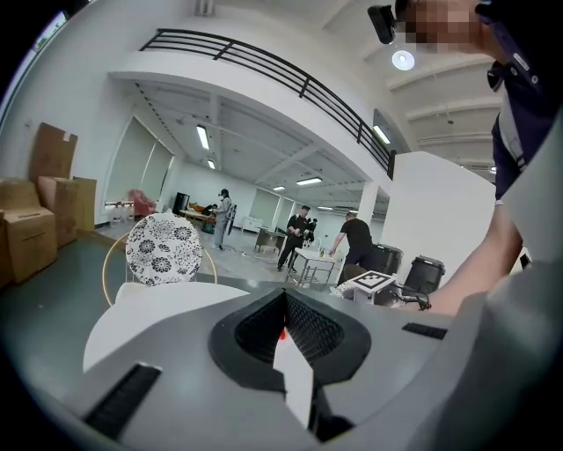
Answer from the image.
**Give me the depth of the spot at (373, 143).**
Around 255.1 centimetres

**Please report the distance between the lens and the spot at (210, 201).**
Around 480.8 centimetres

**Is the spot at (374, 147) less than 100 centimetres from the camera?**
No

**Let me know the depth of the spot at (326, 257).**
Around 235.7 centimetres

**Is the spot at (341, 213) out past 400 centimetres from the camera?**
Yes

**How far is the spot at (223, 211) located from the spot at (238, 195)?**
Around 232.0 centimetres

